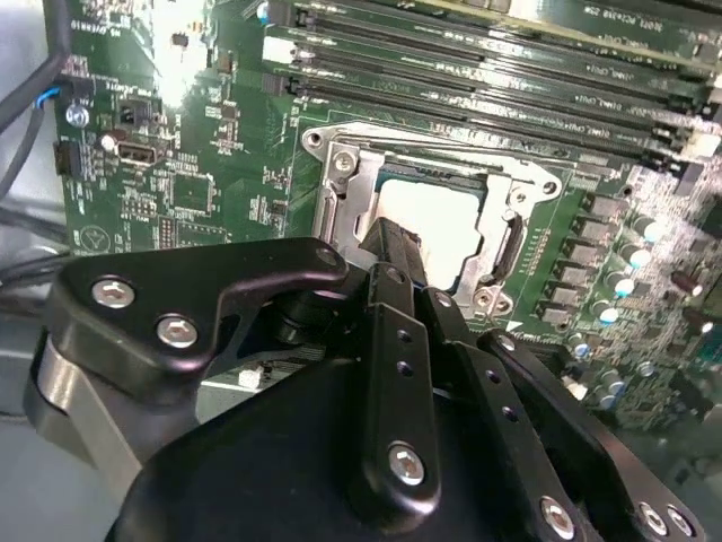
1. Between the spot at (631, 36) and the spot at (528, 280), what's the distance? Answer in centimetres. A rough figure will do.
10cm.
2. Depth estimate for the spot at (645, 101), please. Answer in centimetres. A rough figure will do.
16cm.
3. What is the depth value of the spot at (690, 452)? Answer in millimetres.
211mm.
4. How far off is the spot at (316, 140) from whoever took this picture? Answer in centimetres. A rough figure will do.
17cm.
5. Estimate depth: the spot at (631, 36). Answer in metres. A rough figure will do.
0.16m.
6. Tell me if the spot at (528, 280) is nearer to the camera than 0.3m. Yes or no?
Yes.
